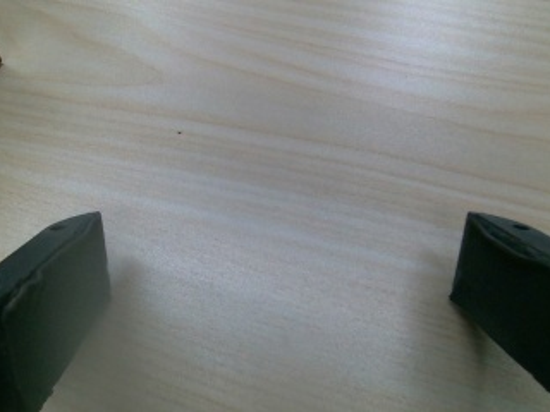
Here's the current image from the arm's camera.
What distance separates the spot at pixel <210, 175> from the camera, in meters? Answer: 0.112 m
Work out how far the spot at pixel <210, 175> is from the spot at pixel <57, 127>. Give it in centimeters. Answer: 5.4 cm
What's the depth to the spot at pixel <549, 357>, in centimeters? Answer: 6.6 cm
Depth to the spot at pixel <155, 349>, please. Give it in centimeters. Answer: 8.9 cm
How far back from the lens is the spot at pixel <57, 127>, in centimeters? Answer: 11.7 cm
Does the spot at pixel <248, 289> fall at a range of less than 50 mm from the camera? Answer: Nope
